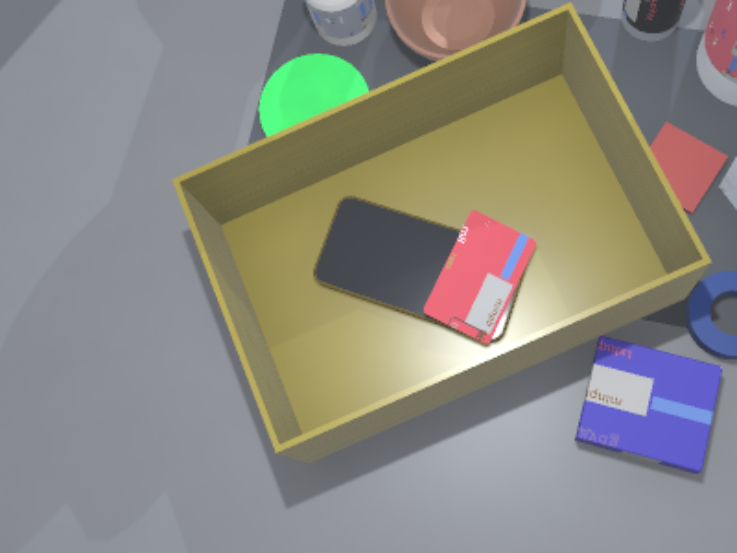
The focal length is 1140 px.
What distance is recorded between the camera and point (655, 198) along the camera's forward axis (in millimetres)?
773

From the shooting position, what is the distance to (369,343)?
0.857 metres

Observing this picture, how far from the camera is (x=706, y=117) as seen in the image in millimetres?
865

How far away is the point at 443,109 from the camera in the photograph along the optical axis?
0.852 meters

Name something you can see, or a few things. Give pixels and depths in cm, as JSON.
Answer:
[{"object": "card", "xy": [479, 277], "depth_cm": 84.3}]

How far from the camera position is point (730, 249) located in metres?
0.842

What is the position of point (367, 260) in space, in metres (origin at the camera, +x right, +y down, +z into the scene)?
(-0.001, -0.012, 0.862)

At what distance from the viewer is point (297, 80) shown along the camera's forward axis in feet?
2.981

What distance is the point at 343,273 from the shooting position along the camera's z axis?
86.3 cm

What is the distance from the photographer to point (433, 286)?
0.852 m
